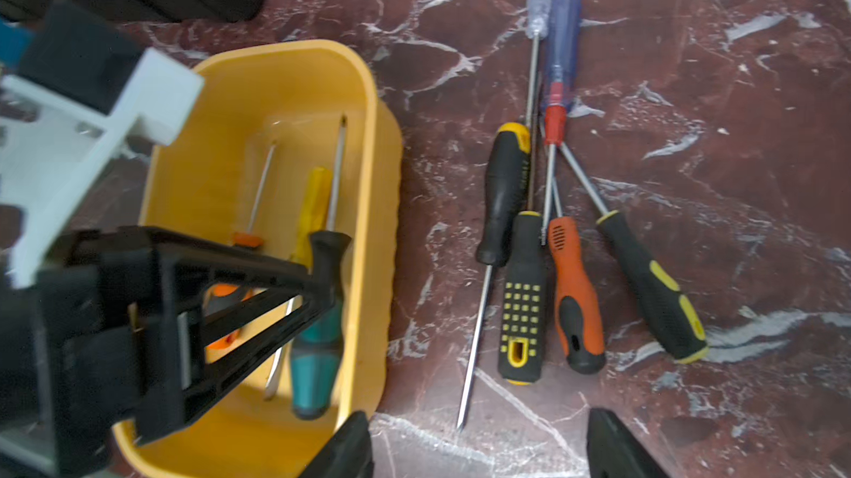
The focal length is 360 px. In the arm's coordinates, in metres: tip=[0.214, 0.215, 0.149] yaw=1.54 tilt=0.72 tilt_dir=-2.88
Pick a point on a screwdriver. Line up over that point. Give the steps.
Screwdriver: pixel (670, 317)
Going straight down, the gripper lands at: (528, 367)
Offset right in the picture ≈ 0.075 m
Offset up in the picture ≈ 0.026 m
Picture right, in the arm's axes = (cos(yaw), sin(yaw)) = (cos(1.54), sin(1.54)) = (0.031, 1.000)
Picture up, in the arm's axes = (-sin(yaw), cos(yaw)) = (-1.000, 0.031)
Move = offset right × picture right + offset up × picture up = 0.075 × (0.031, 1.000) + 0.026 × (-1.000, 0.031) = (-0.024, 0.076) m
Target = tip + move = (0.214, 0.215) + (-0.024, 0.076) = (0.190, 0.291) m
Distance to move = √((-0.024)² + 0.076²) = 0.080 m
Already lined up (within 0.02 m)? 0.080 ≥ 0.02, so no
